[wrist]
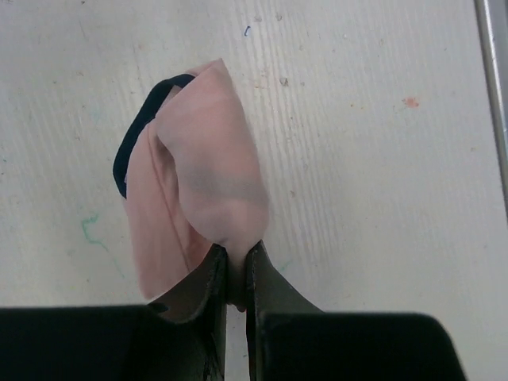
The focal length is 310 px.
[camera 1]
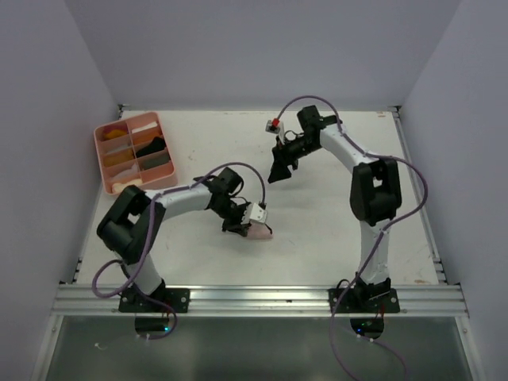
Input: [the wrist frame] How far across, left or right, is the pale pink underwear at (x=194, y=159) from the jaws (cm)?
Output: Around 1.8 centimetres left.
